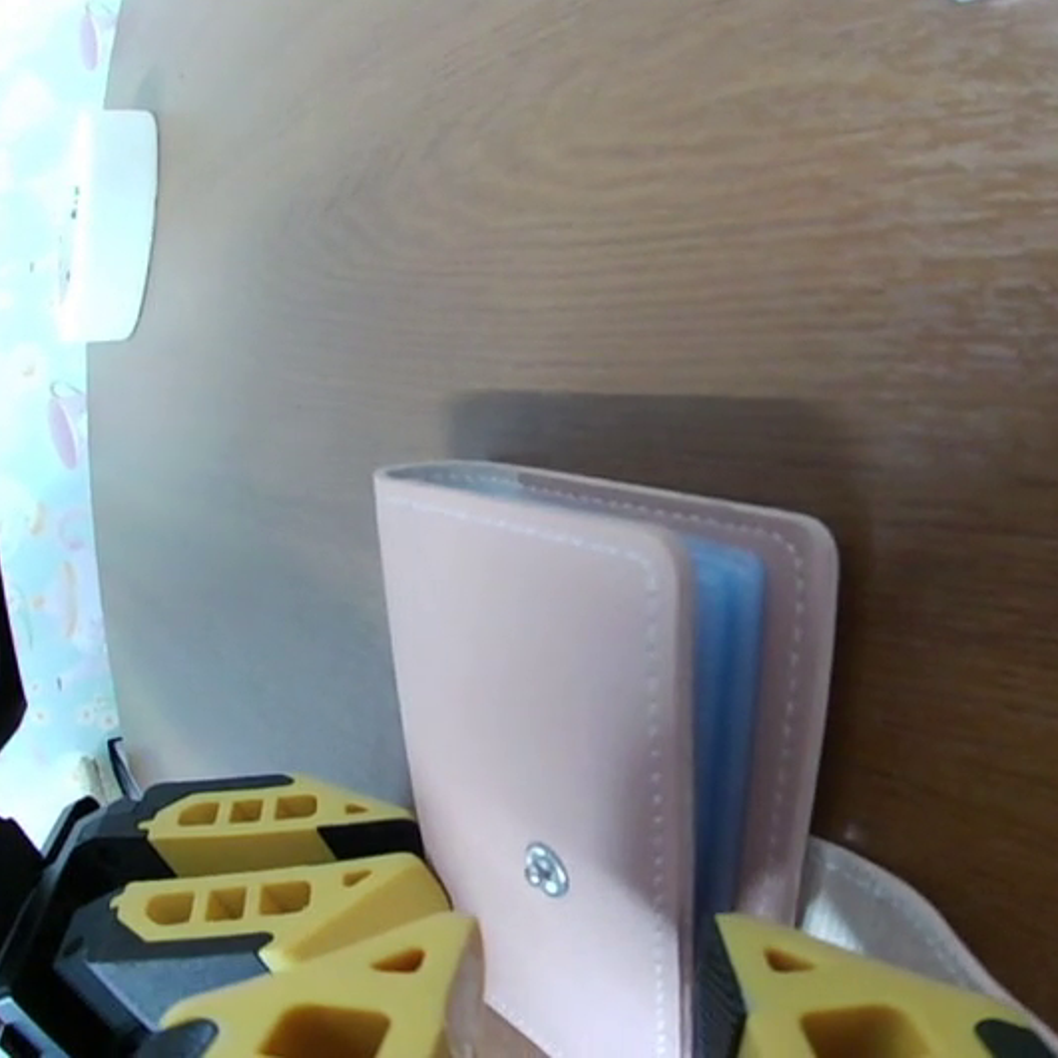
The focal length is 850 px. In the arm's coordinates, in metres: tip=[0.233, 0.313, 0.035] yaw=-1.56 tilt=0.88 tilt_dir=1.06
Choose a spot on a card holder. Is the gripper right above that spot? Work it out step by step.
Card holder: at (538, 686)
Spot straight below the gripper: (683, 902)
Gap right in the image: about -0.023 m
Gap up in the image: about 0.024 m
Image right, in the arm's axes = (cos(yaw), sin(yaw)) = (cos(-1.56), sin(-1.56)) = (0.011, -1.000)
Image up, in the arm's axes = (-sin(yaw), cos(yaw)) = (1.000, 0.011)
Move = gap right * image right + gap up * image up = -0.023 * (0.011, -1.000) + 0.024 * (1.000, 0.011) = (0.024, 0.023) m
Target = tip + move = (0.233, 0.313) + (0.024, 0.023) = (0.257, 0.336) m
Distance to move = sqrt(0.024^2 + 0.023^2) = 0.033 m
Lined up (within 0.02 m)? 0.033 >= 0.02, so no
